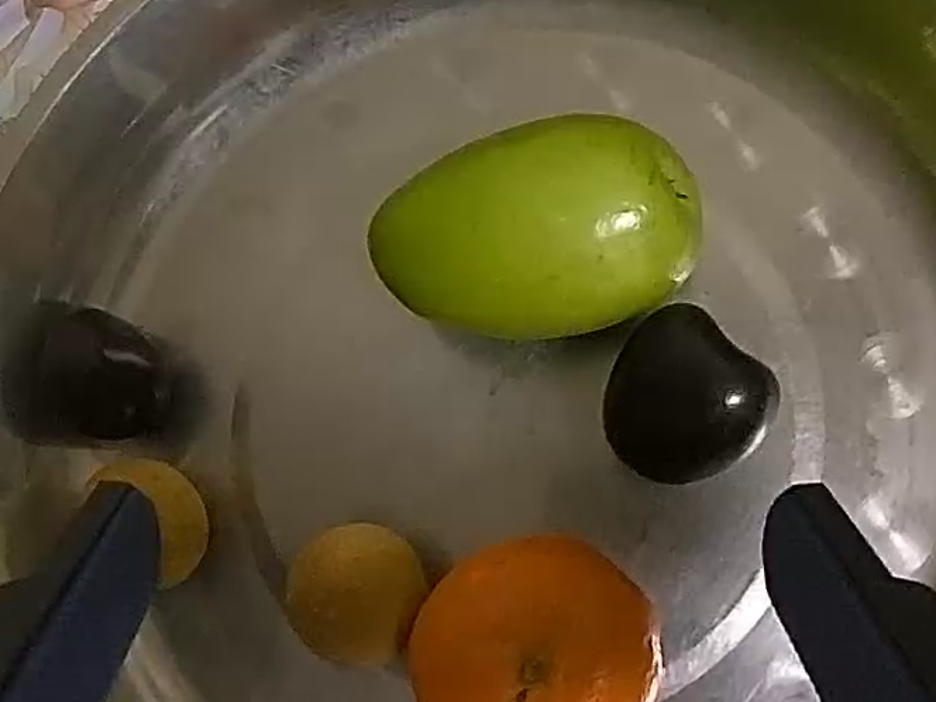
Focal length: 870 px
Someone behind the camera has a finger on the orange at pixel [533, 657]. Should I tell them to slide it left or right to reach the dark fruit at pixel [690, 402]?
Answer: right
Pushing it away from the image centre, which direction does the dark fruit at pixel [690, 402] go: right or left?
Answer: right
Which of the green fruit at pixel [565, 224] or the dark fruit at pixel [690, 402] has the larger y coordinate if y increases upward in the image?
Answer: the green fruit
